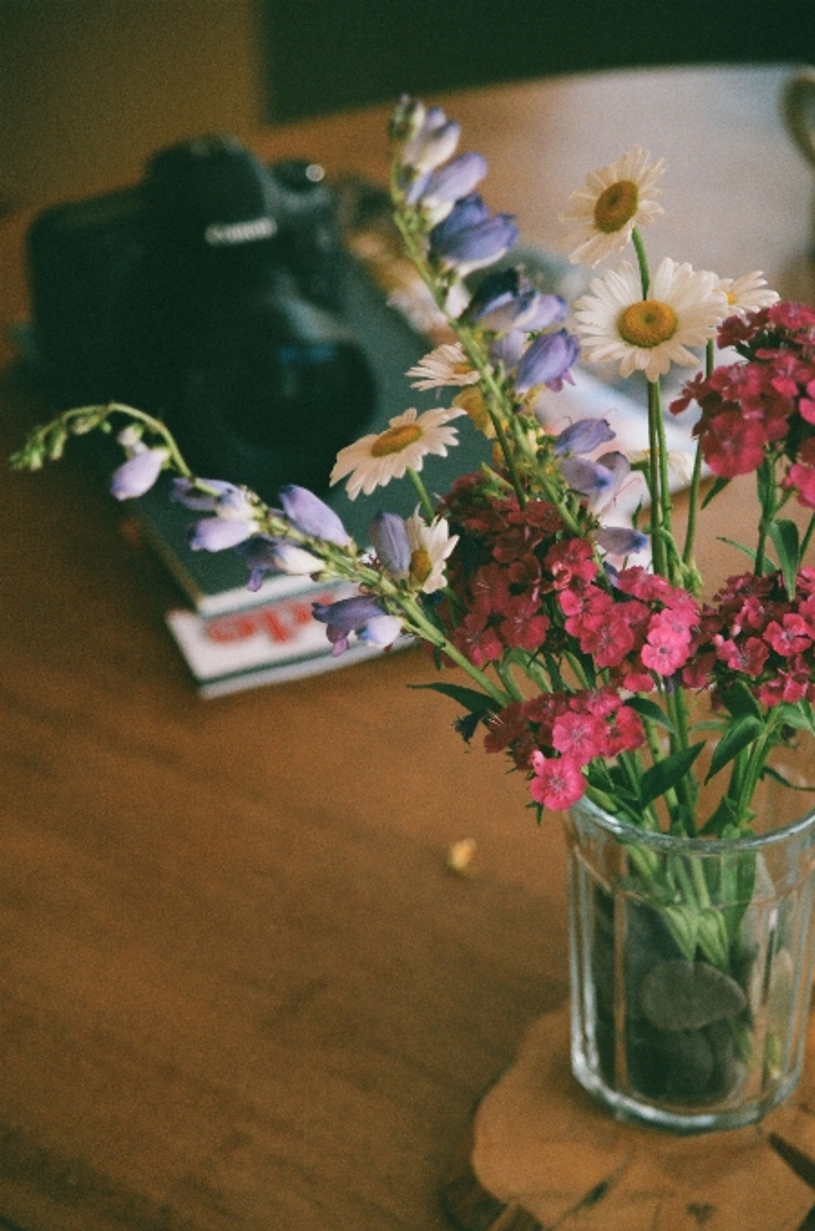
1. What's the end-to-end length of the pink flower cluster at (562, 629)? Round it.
4 inches
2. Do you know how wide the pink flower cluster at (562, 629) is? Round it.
3 inches
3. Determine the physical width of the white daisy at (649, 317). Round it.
2 inches
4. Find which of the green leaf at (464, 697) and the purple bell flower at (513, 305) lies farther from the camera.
The green leaf
